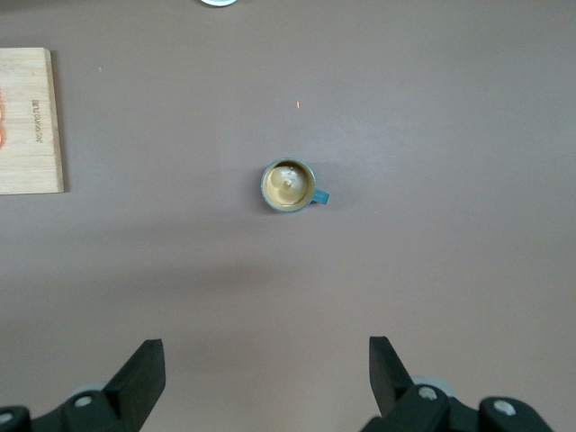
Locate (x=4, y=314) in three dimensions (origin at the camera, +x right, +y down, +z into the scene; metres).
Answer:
(-0.518, 0.176, 0.625)

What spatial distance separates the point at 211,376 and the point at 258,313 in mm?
152

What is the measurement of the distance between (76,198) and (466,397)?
80.8 centimetres

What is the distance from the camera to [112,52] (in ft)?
1.901

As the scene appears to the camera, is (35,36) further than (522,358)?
No

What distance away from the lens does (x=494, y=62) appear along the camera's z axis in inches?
23.27

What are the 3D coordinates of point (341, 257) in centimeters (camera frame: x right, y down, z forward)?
(9.2, 7.2, 62.5)

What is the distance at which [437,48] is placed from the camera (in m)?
0.587

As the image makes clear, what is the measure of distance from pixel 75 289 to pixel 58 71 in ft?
1.241

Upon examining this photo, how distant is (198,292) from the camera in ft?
2.061

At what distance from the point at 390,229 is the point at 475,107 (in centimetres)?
25.8

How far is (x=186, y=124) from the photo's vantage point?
1.951 feet

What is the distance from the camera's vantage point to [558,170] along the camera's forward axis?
0.613 m

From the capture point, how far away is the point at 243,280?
0.627 m

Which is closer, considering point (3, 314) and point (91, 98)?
point (91, 98)

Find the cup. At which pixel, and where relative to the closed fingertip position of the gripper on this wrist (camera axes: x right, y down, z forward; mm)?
(289, 185), offset (9, -115, 443)

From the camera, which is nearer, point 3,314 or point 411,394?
point 411,394

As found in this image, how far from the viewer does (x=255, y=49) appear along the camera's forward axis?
1.912ft
